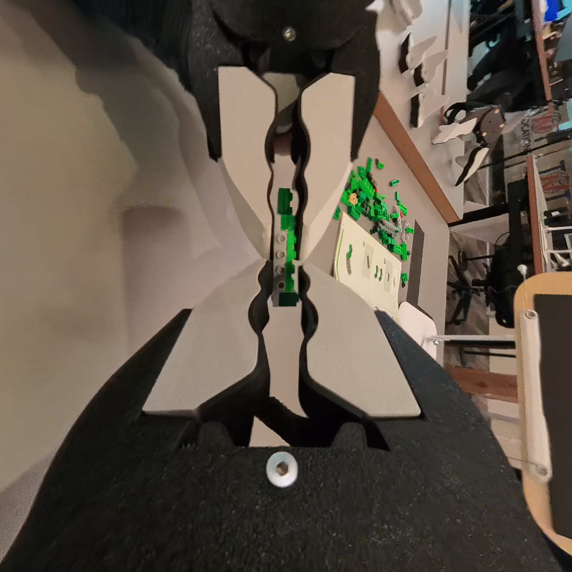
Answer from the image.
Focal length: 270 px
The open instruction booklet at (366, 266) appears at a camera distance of 412 millimetres.
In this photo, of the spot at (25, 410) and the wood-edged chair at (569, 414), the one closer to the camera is the spot at (25, 410).
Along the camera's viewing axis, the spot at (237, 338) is 83 millimetres out.
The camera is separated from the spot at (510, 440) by 2870 millimetres.
